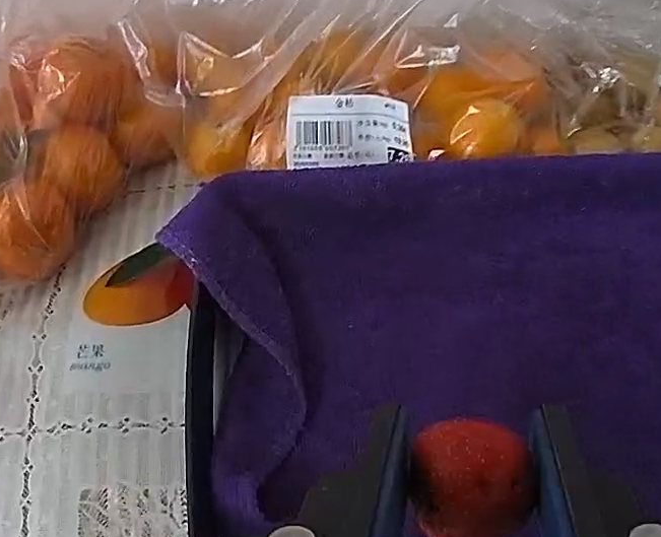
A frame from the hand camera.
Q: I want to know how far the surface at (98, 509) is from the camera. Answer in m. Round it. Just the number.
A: 0.19
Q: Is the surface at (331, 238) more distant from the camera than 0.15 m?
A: yes
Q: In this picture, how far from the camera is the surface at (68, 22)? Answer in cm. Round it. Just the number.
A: 25
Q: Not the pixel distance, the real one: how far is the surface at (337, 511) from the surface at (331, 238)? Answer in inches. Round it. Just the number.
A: 6
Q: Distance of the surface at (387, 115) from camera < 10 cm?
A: no
